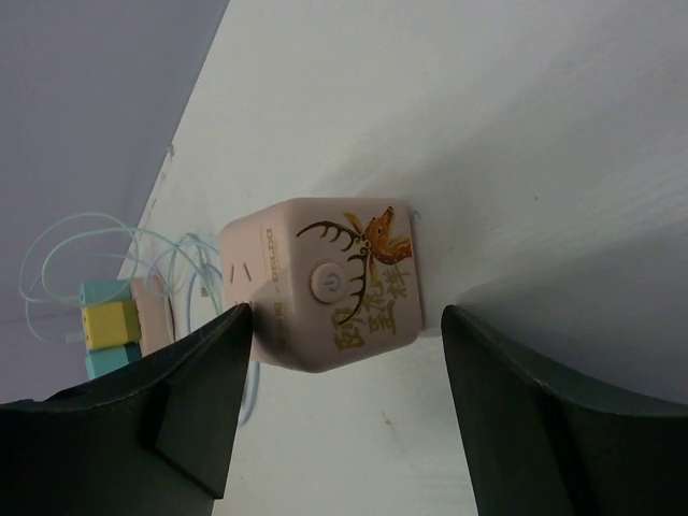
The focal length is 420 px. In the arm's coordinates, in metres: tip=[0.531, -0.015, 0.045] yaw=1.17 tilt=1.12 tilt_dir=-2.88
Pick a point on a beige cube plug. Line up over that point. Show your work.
Beige cube plug: pixel (324, 268)
Going straight down, the gripper lands at: (348, 315)
Offset right in the image ≈ 0.010 m (as if seen from straight overhead; perspective puts the point's pixel left of the landing spot)
Offset up in the image ≈ 0.018 m
Image right, in the arm's axes = (cos(yaw), sin(yaw)) = (cos(1.17), sin(1.17)) = (0.390, 0.921)
Image up, in the arm's axes = (-sin(yaw), cos(yaw)) = (-0.921, 0.390)
Move = offset right × image right + offset up × image up = 0.010 × (0.390, 0.921) + 0.018 × (-0.921, 0.390) = (-0.013, 0.016) m
Goal = tip + move = (0.531, -0.015) + (-0.013, 0.016) = (0.518, 0.001) m
Distance to move = √((-0.013)² + 0.016²) = 0.021 m
Lined up to begin with (within 0.02 m)? 0.021 ≥ 0.02, so no
